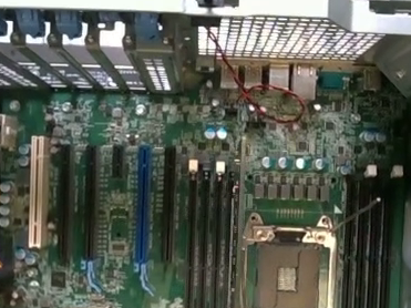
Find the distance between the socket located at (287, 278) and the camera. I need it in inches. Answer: About 13.5 inches from the camera.
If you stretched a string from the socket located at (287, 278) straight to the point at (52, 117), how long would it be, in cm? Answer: It comes to 22.5 centimeters.
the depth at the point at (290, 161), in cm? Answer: Maybe 35.0 centimeters.
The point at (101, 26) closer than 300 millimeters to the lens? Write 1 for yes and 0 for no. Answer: 1
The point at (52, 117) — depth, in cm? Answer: Close to 34.0 centimeters.
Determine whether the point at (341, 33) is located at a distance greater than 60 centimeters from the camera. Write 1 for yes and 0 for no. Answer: 0
